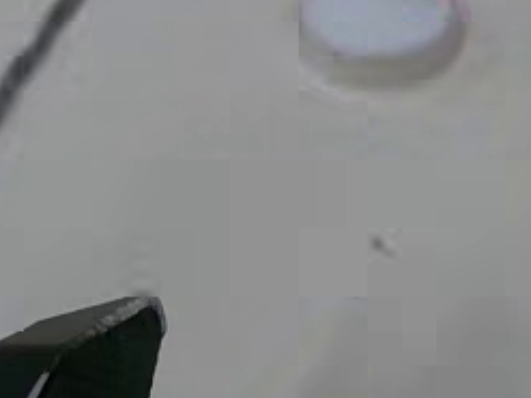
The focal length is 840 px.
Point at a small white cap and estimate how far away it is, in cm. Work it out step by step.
Pixel: (379, 24)
Edge pixels: (299, 24), (463, 24)
Span in the image = 463 - 299 = 164 px
Physical span ≈ 4.2 cm
Depth = focal length × physical span / span in the image = 840 × 4.2 / 164 = 21.5 cm
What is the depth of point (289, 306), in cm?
16.8
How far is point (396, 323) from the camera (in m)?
0.166
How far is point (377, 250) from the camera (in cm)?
17.8
